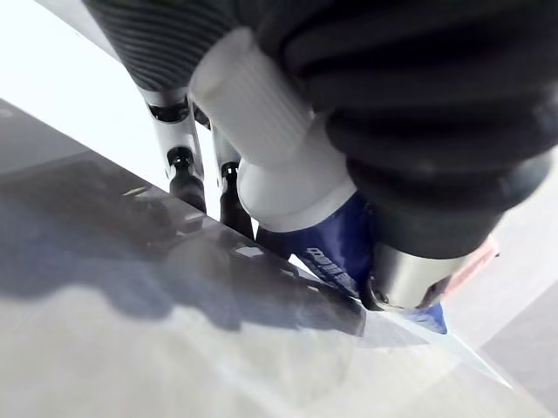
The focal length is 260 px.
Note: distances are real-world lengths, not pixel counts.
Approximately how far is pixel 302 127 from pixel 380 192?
0.98 inches

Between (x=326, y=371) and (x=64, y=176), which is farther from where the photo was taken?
(x=326, y=371)

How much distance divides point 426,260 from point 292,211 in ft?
0.141

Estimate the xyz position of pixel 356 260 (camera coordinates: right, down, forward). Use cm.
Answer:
(2.6, 1.6, 9.7)

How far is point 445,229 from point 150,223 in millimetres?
76

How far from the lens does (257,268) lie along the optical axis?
82 mm

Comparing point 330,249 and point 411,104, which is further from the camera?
point 330,249

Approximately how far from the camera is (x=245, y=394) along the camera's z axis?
0.052 meters

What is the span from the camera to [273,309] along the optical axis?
0.249ft

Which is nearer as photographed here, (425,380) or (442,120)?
(442,120)

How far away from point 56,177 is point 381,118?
2.76 inches

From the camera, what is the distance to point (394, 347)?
0.477ft

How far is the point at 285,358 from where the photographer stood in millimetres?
68

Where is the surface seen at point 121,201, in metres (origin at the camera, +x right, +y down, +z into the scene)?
(-0.040, -0.004, 0.063)

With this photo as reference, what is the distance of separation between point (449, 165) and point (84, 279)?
7.2 cm

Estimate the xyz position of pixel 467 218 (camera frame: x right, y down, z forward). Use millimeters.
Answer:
(43, 0, 63)

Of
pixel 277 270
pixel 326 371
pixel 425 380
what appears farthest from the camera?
pixel 425 380

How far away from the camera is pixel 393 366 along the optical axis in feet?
0.445

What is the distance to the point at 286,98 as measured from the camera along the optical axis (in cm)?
6.0

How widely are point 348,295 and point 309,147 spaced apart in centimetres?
7.9

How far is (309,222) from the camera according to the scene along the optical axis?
0.082m

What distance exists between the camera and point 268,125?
0.064 meters

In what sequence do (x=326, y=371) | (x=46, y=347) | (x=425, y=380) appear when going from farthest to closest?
(x=425, y=380) > (x=326, y=371) > (x=46, y=347)
